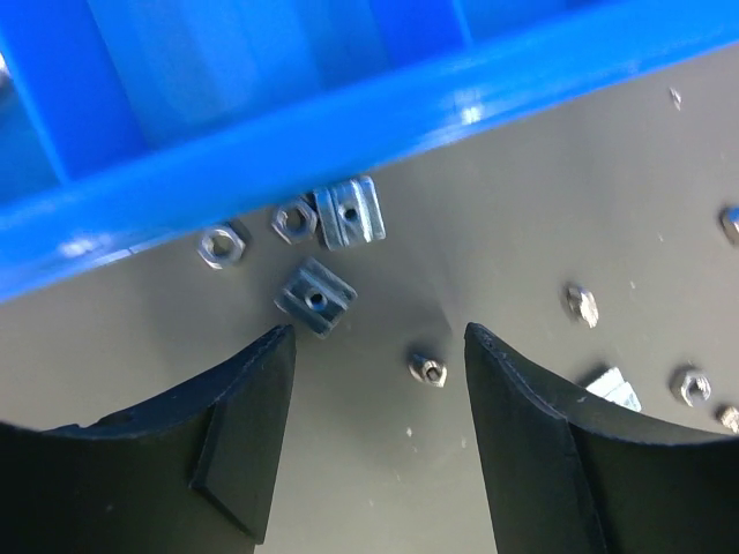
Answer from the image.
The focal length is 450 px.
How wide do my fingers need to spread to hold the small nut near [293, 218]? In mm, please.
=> ~15 mm
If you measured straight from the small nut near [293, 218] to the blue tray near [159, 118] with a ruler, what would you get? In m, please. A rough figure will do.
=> ~0.05 m
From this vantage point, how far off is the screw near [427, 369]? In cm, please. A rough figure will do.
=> ~16 cm
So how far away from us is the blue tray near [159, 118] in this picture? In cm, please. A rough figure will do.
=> ~13 cm
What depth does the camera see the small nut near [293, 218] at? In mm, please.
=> ~148 mm
